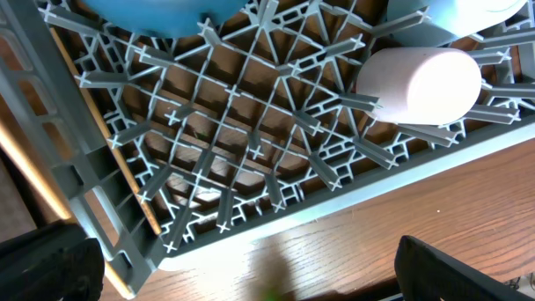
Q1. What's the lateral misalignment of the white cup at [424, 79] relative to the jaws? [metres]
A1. 0.130 metres to the right

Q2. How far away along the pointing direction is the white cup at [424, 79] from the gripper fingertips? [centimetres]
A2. 14.7 centimetres

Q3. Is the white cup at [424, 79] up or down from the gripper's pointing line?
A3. up

